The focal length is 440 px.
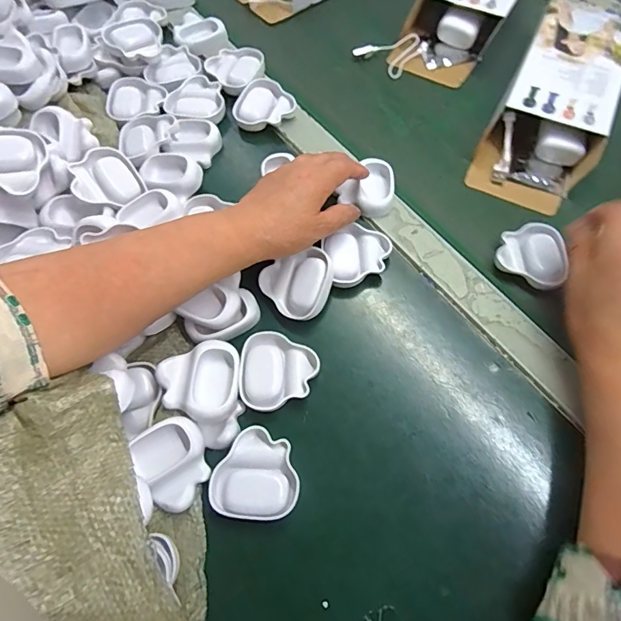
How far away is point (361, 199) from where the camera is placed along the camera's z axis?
0.417m

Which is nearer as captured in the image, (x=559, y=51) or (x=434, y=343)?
(x=434, y=343)

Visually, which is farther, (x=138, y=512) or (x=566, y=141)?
(x=566, y=141)

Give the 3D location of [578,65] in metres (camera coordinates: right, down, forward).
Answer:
(0.265, -0.242, 0.422)

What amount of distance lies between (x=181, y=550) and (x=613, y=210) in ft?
1.309

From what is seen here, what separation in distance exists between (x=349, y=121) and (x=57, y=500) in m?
0.425

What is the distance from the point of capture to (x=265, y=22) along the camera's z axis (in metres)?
0.561

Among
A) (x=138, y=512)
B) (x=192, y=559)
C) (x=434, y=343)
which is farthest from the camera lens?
(x=434, y=343)

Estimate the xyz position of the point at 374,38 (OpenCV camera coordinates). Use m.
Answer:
(0.076, -0.319, 0.516)

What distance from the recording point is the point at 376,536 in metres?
0.316

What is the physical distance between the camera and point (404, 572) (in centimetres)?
30.5

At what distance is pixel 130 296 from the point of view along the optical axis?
0.313m

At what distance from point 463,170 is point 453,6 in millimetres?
200

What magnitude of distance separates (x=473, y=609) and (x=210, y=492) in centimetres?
19.7

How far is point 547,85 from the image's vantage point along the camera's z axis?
0.415 m

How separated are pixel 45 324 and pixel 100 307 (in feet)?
0.109

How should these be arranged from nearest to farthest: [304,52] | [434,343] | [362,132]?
[434,343] → [362,132] → [304,52]

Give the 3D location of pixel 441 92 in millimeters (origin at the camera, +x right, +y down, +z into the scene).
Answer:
(150, -247, 494)

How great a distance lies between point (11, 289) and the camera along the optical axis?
291 millimetres

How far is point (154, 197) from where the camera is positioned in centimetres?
42.0

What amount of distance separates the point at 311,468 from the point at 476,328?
0.590ft

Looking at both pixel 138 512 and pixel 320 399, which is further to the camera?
pixel 320 399

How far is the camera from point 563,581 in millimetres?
270
